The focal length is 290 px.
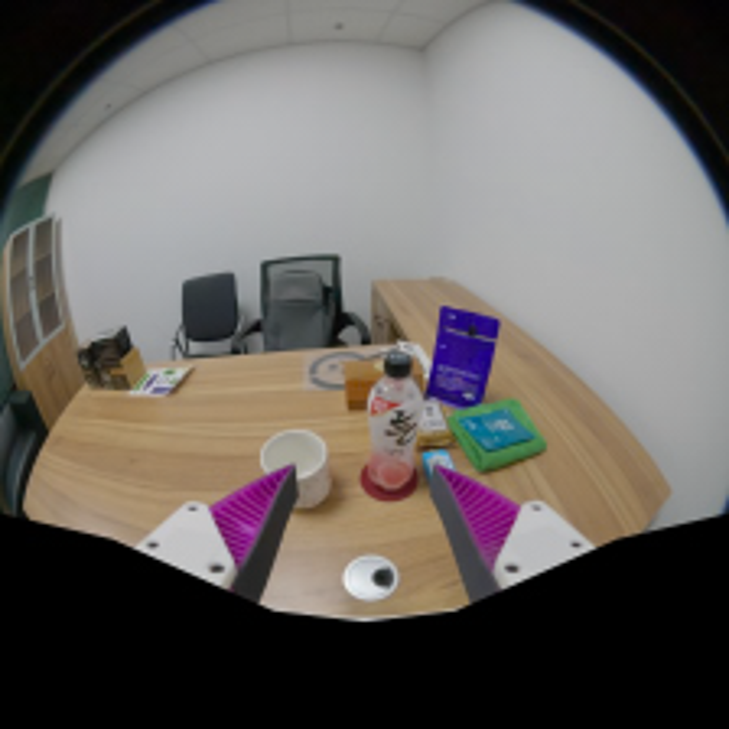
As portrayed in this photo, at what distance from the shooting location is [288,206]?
1.47 metres

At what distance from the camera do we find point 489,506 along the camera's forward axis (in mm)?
104

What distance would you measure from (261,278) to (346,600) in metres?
1.42

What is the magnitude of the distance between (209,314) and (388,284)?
3.358ft

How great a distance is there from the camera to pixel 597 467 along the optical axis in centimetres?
37.5

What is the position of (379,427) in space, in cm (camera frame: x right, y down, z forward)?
(1.7, 7.6, 33.2)

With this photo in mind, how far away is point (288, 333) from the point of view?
128.8 cm

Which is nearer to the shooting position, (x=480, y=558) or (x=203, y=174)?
(x=480, y=558)

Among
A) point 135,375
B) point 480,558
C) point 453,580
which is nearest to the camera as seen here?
point 480,558

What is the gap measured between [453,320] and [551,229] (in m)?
0.59

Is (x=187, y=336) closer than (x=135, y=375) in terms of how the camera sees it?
No

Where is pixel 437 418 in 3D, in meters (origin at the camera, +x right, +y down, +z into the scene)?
(0.130, 0.098, 0.493)

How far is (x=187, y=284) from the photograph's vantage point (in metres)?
1.40

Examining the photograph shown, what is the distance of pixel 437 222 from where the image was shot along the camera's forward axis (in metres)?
1.56

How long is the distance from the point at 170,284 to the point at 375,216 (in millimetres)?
1426

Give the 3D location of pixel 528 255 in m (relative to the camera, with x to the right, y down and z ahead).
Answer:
(0.592, -0.391, 0.851)

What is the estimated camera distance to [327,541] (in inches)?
12.73

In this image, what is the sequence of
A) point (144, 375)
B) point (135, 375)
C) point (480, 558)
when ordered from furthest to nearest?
1. point (144, 375)
2. point (135, 375)
3. point (480, 558)

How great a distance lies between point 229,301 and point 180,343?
507 mm

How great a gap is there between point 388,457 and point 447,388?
10.52 inches

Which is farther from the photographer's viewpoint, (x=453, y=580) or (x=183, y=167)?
(x=183, y=167)

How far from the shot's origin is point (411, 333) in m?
0.88

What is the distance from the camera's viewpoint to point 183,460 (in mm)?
425
